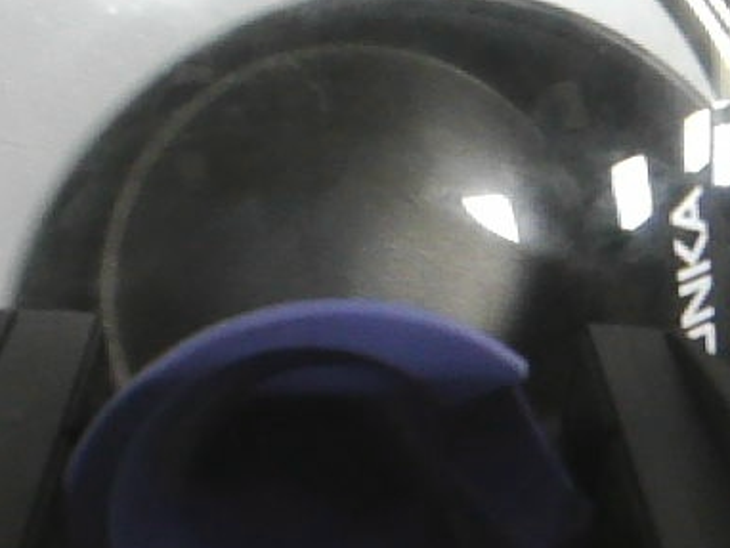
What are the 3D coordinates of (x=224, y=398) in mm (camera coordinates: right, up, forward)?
(-15, -13, 100)

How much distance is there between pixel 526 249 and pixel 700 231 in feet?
0.138

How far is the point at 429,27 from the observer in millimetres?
225

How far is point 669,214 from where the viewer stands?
21.7cm

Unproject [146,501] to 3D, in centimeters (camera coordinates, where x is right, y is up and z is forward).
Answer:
(-2.2, -2.3, 9.8)

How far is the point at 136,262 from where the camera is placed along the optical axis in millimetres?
231

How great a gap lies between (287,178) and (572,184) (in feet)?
0.230

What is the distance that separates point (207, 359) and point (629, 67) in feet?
0.504

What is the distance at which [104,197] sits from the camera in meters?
0.228

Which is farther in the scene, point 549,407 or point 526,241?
point 526,241

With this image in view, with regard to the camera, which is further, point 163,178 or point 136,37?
point 136,37

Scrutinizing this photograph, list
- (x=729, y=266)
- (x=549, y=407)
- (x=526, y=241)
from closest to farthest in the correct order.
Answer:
(x=549, y=407), (x=729, y=266), (x=526, y=241)

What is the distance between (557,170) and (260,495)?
5.85 inches

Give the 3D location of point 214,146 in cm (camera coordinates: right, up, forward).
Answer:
(-3.7, 3.1, 22.8)

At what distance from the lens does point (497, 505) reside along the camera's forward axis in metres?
0.098

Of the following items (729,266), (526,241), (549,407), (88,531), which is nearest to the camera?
(88,531)

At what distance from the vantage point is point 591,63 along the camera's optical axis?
0.220m

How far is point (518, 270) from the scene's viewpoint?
0.239 m

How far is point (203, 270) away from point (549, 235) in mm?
86

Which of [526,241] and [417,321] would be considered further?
[526,241]

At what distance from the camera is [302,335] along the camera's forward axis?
98 millimetres

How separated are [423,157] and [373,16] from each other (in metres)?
0.037

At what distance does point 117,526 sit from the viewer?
3.78 inches
